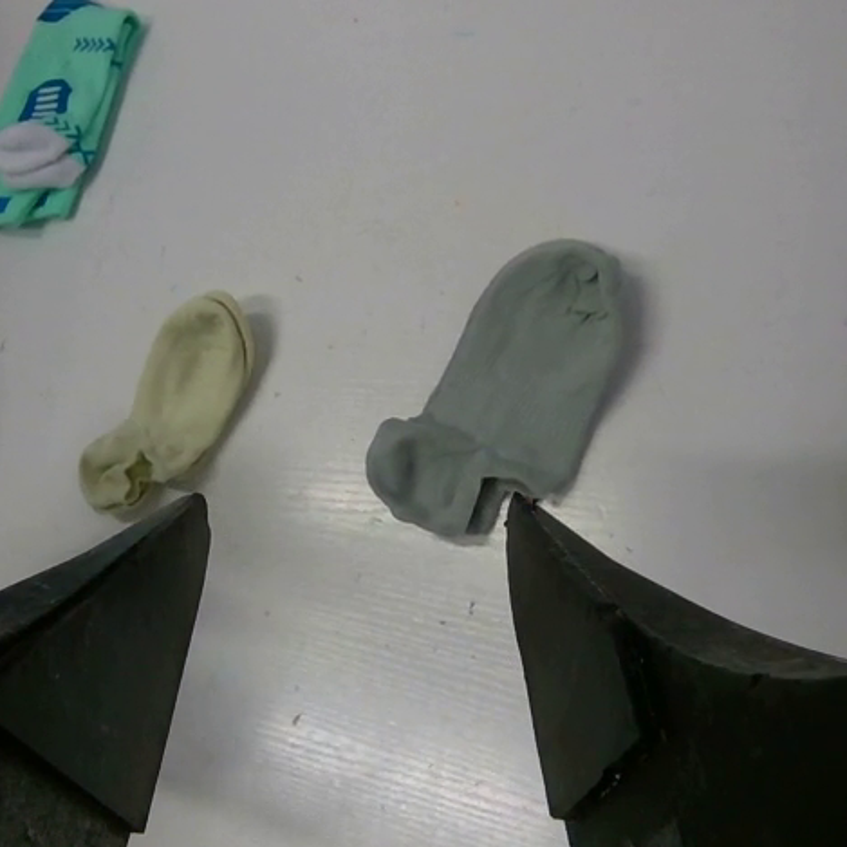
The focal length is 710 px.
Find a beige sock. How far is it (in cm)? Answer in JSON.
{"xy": [197, 369], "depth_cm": 44.3}
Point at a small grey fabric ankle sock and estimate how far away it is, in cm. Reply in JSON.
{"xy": [511, 410], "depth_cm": 34.3}
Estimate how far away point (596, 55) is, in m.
0.39
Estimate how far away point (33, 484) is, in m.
0.50
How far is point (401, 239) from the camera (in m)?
0.41
